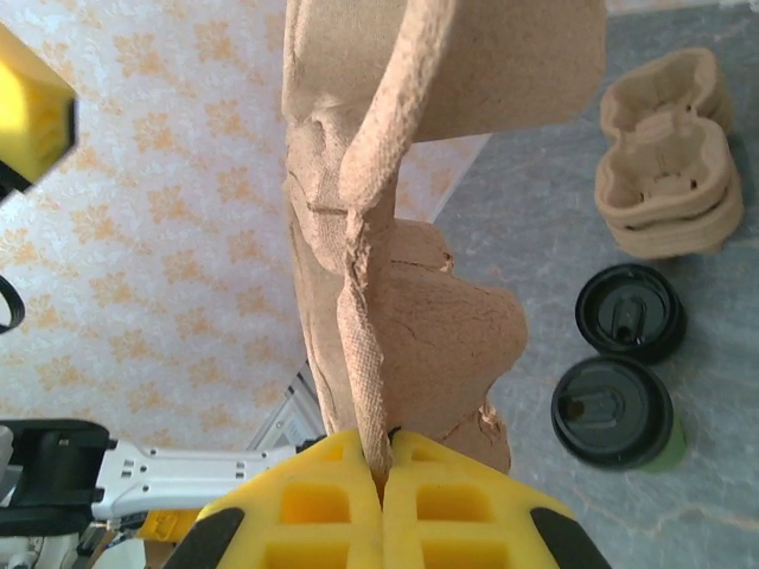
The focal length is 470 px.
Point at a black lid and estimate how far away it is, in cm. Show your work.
Position in the image: (612, 417)
Edge pixels: (612, 357), (612, 467)
Size in the image = 467 - 357 = 110 px
Actual size: about 8.1 cm
Distance = focal length * actual size / size in the image = 470 * 8.1 / 110 = 34.6 cm
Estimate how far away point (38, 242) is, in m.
0.582
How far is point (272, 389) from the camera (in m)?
0.835
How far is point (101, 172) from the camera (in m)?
0.588
